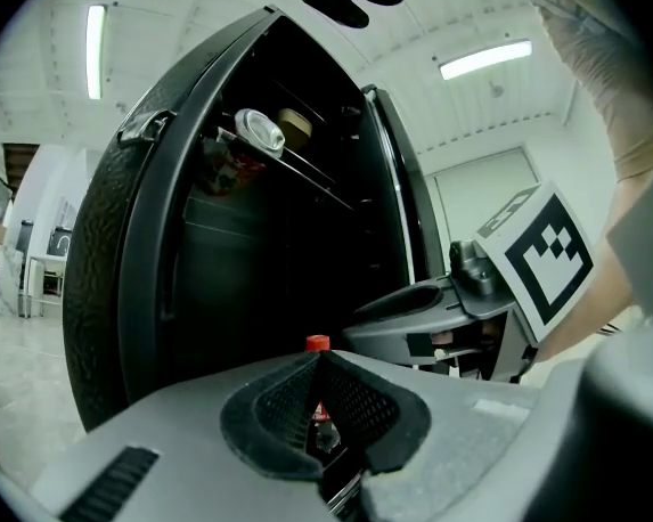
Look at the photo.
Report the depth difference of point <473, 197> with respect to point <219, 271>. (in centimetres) 206.3
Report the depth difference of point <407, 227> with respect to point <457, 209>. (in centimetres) -226.8
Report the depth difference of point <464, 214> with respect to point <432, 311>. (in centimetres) 240.2
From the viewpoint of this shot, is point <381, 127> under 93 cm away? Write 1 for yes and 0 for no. 1
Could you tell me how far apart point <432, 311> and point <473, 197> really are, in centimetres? 357.0
